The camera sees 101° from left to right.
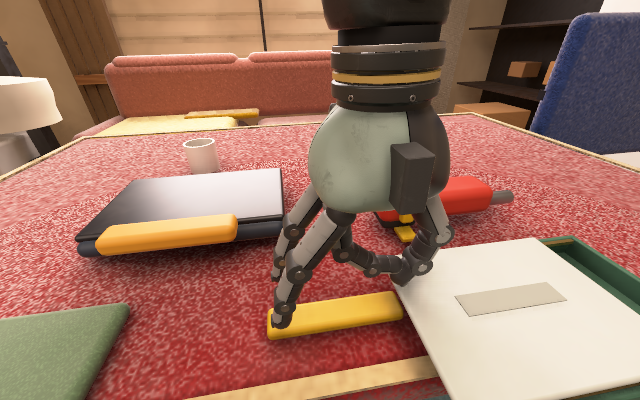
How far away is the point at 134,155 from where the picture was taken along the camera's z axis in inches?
26.00

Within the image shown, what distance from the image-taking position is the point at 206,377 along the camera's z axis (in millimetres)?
214

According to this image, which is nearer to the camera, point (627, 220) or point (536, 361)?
point (536, 361)

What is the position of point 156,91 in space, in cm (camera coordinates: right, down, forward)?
(-133.2, -88.4, 214.4)

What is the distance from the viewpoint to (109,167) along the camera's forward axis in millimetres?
597

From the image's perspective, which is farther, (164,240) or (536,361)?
(164,240)

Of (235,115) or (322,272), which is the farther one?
(235,115)

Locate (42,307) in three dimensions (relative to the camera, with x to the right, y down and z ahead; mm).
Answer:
(-291, 113, 276)

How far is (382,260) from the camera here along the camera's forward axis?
22.0cm

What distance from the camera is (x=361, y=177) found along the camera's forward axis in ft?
0.463

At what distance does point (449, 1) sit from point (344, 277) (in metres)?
0.256

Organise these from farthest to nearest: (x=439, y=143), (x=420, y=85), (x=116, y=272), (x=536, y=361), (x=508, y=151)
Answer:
(x=508, y=151)
(x=116, y=272)
(x=536, y=361)
(x=439, y=143)
(x=420, y=85)

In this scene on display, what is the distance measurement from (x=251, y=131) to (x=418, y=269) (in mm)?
721

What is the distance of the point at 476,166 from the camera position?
55.7 cm

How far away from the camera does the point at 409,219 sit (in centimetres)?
33.9

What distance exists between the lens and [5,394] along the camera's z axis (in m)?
0.191

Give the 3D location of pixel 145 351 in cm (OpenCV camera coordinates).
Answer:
(-15.5, 13.4, 23.4)

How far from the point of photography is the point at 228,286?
295mm

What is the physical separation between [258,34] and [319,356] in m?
3.149

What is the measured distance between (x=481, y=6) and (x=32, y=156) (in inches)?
178.67

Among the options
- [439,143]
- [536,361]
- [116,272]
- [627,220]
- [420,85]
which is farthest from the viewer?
[627,220]

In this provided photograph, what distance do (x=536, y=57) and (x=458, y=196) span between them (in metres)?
3.288

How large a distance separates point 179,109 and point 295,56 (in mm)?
1079
